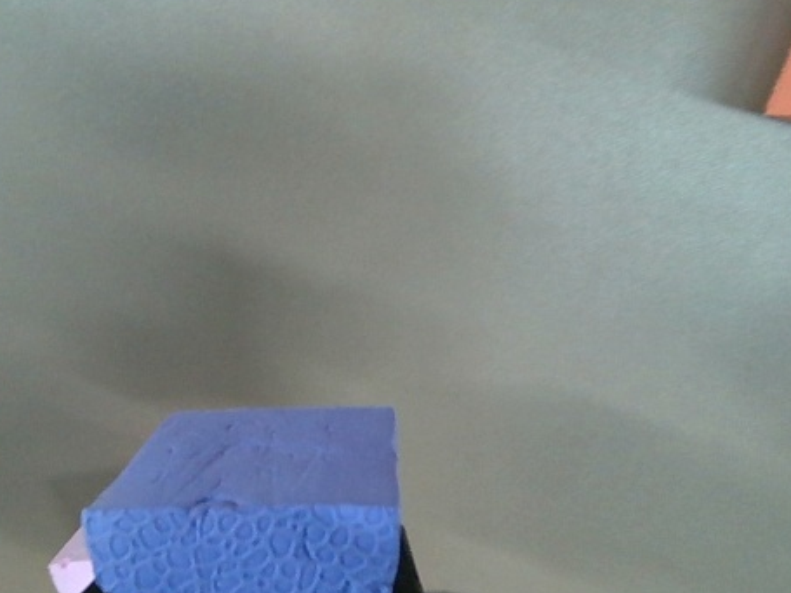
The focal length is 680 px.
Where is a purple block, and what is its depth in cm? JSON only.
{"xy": [244, 541], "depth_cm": 12.2}
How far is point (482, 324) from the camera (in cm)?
27.1
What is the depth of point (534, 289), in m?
0.26
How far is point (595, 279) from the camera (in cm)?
25.8
